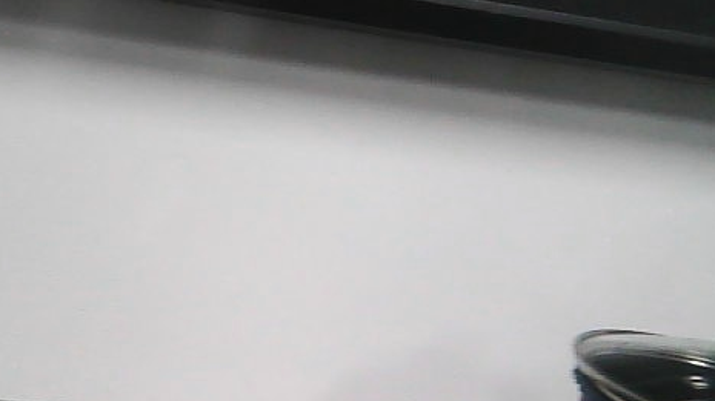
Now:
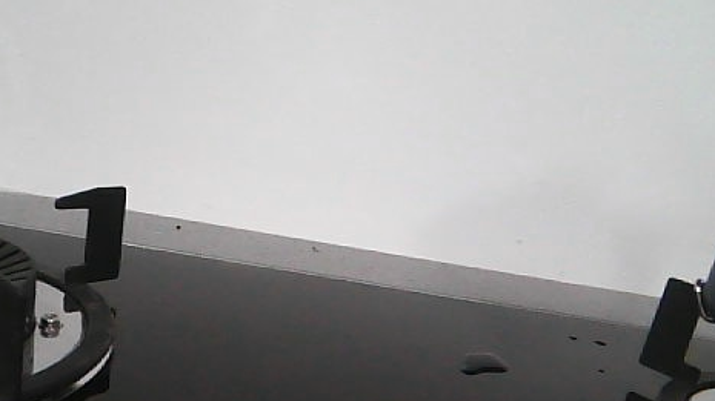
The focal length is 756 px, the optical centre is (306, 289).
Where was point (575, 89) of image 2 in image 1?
[450, 270]
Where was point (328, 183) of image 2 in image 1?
[228, 364]
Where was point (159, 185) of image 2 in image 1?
[61, 377]
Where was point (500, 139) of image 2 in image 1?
[386, 316]
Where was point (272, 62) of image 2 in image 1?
[168, 259]
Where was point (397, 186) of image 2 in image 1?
[294, 363]
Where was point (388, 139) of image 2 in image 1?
[282, 321]
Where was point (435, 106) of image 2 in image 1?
[324, 290]
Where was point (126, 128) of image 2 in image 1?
[27, 327]
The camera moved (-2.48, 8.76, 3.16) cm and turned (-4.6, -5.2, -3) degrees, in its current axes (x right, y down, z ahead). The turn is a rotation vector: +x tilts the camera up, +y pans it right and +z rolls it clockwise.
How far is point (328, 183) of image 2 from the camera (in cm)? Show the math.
In image 1: (228, 364)
Lens distortion: small
With the camera's turn undone = (228, 364) rotated by (4.6, 5.2, 3) degrees = (295, 300)
Shift in y = 300 - 183 = 117 px
Pixels from centre = 300 - 289 = 11 px
Depth = (focal length · move down - pixels from centre · move ahead) / shift = (756 · 8.76 - 11 · 3.16) / 117 = (6622.56 - 34.76) / 117 = 6587.8 / 117 = 56.3 cm
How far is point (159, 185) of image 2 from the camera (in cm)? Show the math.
In image 1: (61, 377)
Lens distortion: small
With the camera's turn undone = (61, 377) rotated by (4.6, 5.2, 3) degrees = (133, 304)
Shift in y = 304 - 185 = 119 px
Pixels from centre = 304 - 289 = 15 px
Depth = (focal length · move down - pixels from centre · move ahead) / shift = (756 · 8.76 - 15 · 3.16) / 119 = (6622.56 - 47.4) / 119 = 6575.16 / 119 = 55.3 cm
